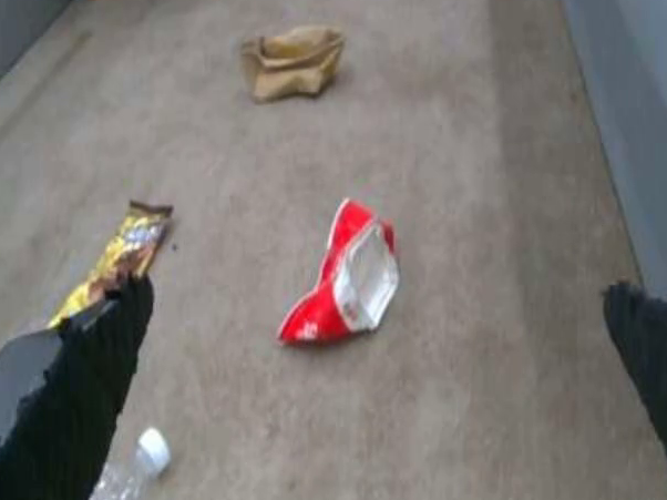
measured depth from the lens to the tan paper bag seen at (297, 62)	932mm.
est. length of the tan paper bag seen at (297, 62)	173mm.
